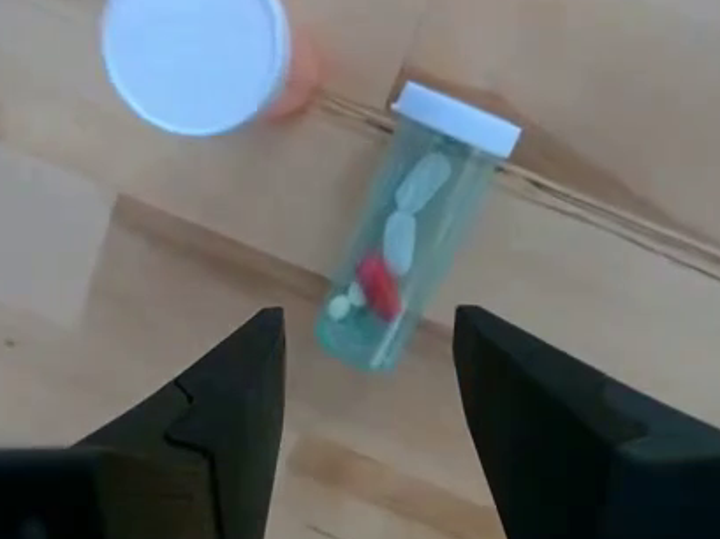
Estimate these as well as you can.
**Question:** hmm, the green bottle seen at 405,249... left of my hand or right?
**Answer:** Looks like right.

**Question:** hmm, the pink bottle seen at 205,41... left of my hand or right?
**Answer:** Looks like left.

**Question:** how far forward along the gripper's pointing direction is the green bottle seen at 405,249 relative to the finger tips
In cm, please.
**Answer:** 3.8 cm ahead.

